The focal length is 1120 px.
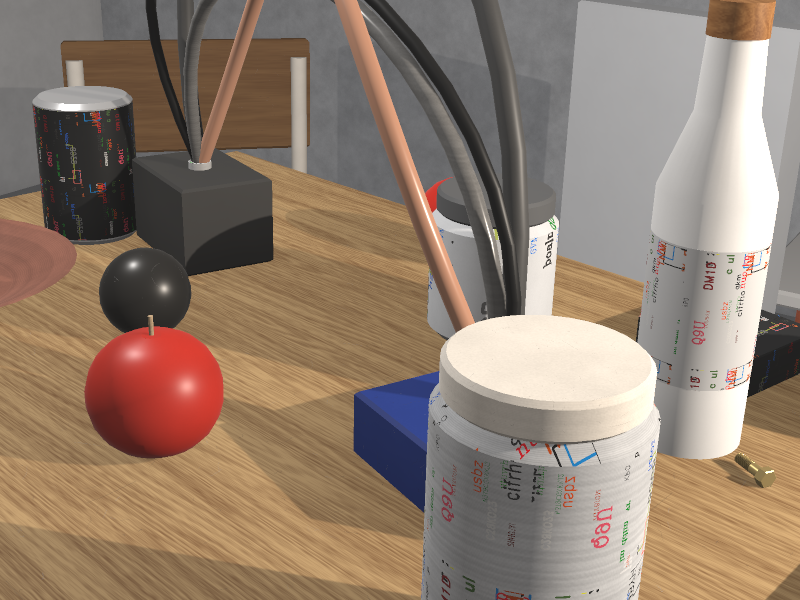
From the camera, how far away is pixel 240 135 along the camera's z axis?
2002mm

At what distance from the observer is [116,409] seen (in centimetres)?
54.2

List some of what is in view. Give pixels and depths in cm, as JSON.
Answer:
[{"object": "ball", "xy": [144, 290], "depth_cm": 67.9}, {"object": "bolt", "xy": [756, 470], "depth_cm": 56.6}]

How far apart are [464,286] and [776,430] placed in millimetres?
199

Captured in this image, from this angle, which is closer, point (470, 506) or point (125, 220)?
point (470, 506)

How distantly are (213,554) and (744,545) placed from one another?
0.794ft

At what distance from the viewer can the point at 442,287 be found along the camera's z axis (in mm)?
529

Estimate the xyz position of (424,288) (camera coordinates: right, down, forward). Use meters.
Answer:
(0.018, -0.008, 0.803)

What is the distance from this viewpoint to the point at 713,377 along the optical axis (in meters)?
0.570

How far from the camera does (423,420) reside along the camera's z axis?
54.3cm

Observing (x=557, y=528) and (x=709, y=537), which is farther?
(x=709, y=537)

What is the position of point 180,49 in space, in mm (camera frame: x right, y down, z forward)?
(-160, -183, 819)

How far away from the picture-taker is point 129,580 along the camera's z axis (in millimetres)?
481

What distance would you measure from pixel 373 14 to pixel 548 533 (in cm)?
31.3

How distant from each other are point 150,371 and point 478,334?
0.213 m

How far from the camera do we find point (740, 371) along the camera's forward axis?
57.5 centimetres

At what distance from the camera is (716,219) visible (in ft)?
1.768

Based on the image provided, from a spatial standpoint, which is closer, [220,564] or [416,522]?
[220,564]
